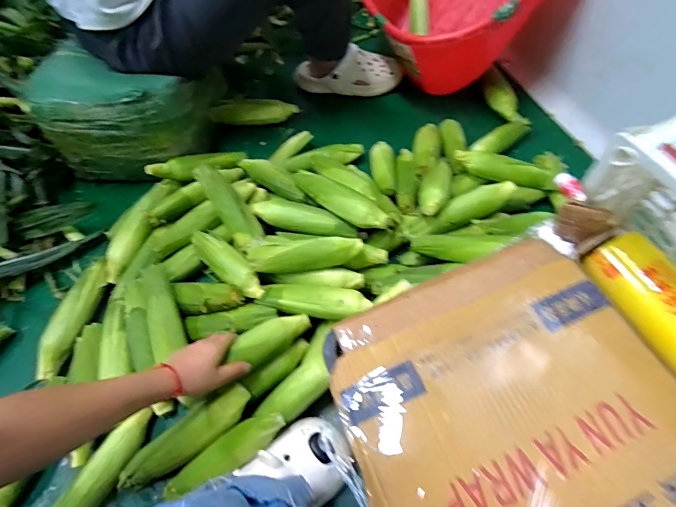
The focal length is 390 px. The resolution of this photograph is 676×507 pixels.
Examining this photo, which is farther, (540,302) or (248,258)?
(248,258)

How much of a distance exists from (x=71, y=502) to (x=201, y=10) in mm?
875

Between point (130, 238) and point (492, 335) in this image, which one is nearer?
point (492, 335)

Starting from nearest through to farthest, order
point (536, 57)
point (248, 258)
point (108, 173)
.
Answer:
point (248, 258) → point (108, 173) → point (536, 57)

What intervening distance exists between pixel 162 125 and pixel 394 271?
564 millimetres

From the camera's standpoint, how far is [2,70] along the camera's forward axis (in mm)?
898

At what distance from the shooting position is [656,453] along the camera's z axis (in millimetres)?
358

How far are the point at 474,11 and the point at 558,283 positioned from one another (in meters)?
0.915

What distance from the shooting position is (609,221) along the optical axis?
0.457 meters

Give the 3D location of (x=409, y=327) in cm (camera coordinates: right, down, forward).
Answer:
(8.1, 8.3, 43.9)

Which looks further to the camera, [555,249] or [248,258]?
[248,258]

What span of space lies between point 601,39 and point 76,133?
1437mm

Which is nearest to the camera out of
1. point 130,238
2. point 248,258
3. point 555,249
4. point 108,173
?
point 555,249

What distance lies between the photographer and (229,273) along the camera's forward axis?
0.691 metres

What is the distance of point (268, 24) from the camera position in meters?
1.242

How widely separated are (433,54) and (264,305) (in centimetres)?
68.1

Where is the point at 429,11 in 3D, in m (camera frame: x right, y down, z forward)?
(0.264, -0.693, 1.099)

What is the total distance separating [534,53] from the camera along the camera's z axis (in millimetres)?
1023

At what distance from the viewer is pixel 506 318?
0.434 meters

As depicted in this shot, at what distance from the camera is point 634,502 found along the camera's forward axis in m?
0.343

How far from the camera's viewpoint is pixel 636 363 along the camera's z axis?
1.318 ft

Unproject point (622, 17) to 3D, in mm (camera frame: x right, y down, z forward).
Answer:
(832, -690, 1106)

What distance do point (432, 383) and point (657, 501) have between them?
0.211 metres
